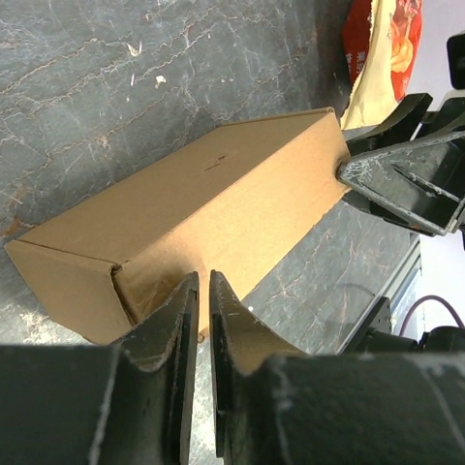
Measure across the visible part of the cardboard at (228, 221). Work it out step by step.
Physical size ≈ 19.6 cm
Edges: (52, 318), (348, 156)
Size in pixels = √((348 − 52)² + (318 − 156)²) = 337 px
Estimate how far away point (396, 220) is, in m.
0.278
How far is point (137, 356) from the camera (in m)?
0.072
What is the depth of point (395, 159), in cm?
23.1
